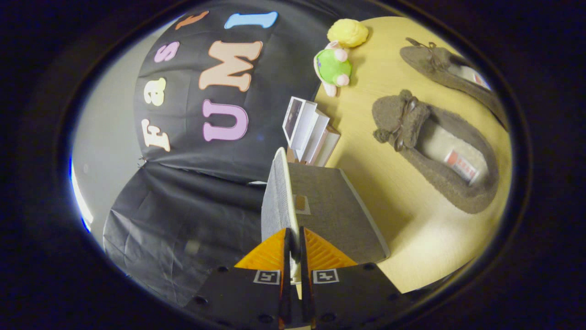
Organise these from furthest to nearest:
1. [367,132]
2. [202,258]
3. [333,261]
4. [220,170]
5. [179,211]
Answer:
1. [220,170]
2. [179,211]
3. [202,258]
4. [367,132]
5. [333,261]

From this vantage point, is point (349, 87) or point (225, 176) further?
point (225, 176)

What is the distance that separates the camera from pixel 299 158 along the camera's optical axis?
19.23 inches

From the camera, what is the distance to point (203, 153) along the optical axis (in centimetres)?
95.5

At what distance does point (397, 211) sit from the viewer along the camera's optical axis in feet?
0.729

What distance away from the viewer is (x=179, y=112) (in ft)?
2.273

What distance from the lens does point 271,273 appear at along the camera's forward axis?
0.209ft

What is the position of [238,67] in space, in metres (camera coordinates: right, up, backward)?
(-0.317, 0.642, -0.573)

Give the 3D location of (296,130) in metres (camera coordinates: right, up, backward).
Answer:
(0.000, 0.142, -0.451)

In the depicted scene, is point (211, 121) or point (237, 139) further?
point (237, 139)

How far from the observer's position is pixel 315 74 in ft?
2.182

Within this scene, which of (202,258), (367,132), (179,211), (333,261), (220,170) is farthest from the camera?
(220,170)

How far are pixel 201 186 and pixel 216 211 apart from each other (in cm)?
26.2

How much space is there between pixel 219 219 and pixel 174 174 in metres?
0.573

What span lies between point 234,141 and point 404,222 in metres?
1.012

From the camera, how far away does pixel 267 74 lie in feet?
2.101

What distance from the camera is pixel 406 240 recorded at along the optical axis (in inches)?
7.09

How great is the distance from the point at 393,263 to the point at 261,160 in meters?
1.034

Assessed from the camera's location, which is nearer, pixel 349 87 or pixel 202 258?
pixel 349 87

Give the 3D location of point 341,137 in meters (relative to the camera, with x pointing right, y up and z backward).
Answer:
(0.129, 0.112, -0.414)

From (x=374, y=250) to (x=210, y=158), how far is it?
3.761 ft

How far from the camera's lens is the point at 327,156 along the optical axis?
0.461 m
